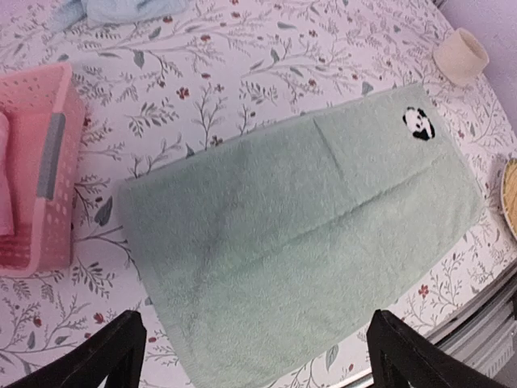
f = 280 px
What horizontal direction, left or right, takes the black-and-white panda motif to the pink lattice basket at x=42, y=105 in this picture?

Left

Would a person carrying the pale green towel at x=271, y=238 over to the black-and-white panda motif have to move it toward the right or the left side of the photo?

Right

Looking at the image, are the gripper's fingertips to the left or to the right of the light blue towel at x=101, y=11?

Right

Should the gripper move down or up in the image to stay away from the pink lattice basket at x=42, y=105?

Down

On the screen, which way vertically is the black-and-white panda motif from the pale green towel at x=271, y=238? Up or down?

Up

